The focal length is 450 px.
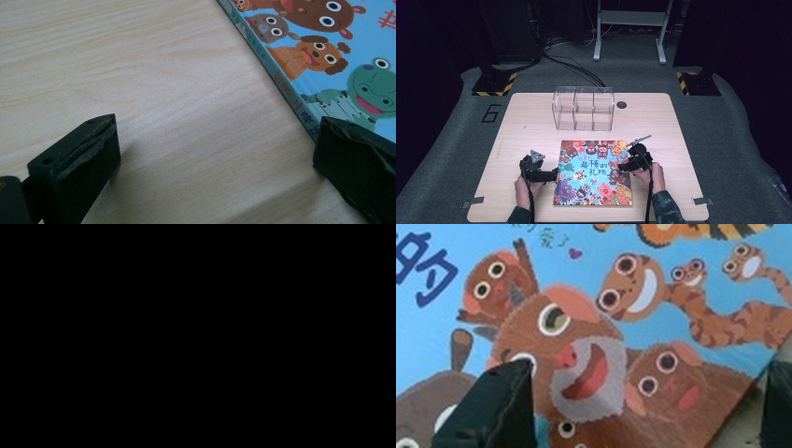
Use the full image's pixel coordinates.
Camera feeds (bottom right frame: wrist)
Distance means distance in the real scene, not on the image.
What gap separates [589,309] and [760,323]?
1.71 inches

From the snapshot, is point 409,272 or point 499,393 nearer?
point 499,393

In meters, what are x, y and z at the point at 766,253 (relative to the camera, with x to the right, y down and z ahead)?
(0.036, -0.017, 0.092)

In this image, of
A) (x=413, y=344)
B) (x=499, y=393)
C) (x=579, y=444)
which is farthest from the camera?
(x=413, y=344)

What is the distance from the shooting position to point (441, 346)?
0.12 m

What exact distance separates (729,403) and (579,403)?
37 millimetres

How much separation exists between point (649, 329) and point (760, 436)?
0.04 meters

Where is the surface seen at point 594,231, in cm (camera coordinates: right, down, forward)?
(0.0, -2.8, 12.1)

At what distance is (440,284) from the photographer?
0.13 meters

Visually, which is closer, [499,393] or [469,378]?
[499,393]

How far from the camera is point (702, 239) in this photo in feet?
0.32

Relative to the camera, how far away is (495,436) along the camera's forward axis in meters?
0.07

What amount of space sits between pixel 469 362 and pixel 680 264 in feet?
0.20

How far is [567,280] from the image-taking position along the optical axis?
4.67 inches

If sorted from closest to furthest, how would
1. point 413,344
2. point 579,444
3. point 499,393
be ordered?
point 499,393, point 579,444, point 413,344

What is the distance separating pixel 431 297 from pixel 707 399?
0.08 meters

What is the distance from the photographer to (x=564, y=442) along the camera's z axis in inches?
4.04

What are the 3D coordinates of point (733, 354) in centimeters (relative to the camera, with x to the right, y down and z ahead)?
(2.8, 0.4, 8.9)

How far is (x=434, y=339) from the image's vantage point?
0.408 feet

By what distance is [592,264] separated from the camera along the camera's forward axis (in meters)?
0.12

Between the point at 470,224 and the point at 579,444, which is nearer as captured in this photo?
the point at 579,444

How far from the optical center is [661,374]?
100 millimetres

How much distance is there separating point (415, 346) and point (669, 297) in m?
0.07
